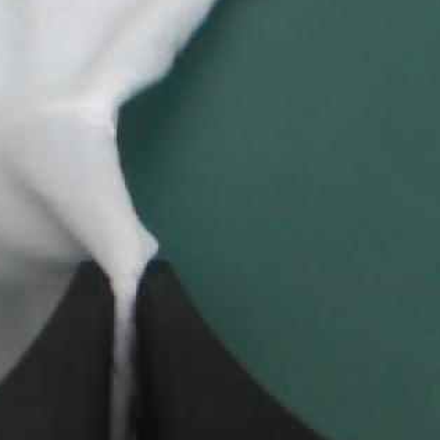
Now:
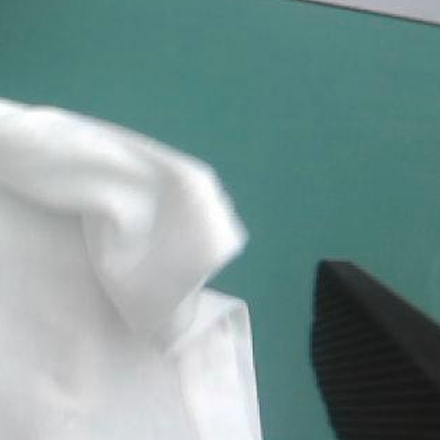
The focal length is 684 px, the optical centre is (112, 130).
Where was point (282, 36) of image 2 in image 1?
out of view
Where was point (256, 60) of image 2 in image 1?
out of view
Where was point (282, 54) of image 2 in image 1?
out of view
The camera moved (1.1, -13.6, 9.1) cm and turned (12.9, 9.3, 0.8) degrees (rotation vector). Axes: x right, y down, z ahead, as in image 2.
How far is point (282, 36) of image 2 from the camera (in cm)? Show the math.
Match in image 1: out of view, so can't triangulate
Depth by eye ≈ 32.7 cm
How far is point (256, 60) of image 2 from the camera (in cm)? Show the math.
Match in image 1: out of view, so can't triangulate
Depth by eye ≈ 32.0 cm
